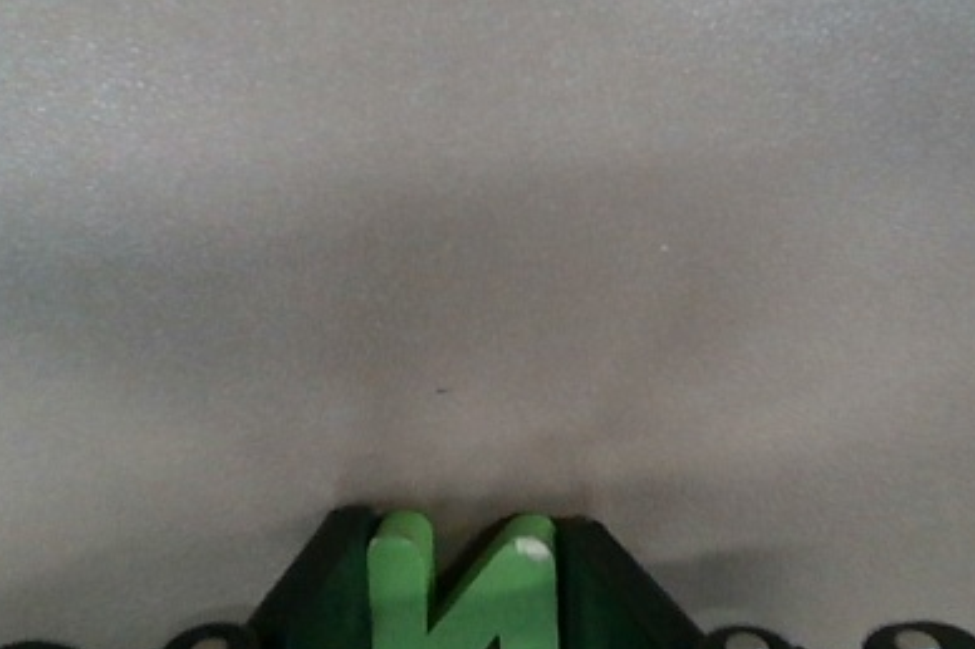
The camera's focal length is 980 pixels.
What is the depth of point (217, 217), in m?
0.151
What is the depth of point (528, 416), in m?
0.152
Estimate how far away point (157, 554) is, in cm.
15.8
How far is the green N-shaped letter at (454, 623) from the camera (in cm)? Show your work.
Real size ≈ 2.7 cm
Edges: (373, 623), (556, 623)
Size in pixels = 556 − 373 = 183 px
Distance from the camera = focal length × real size ÷ size in pixels = 980 × 2.7 ÷ 183 = 14.5 cm
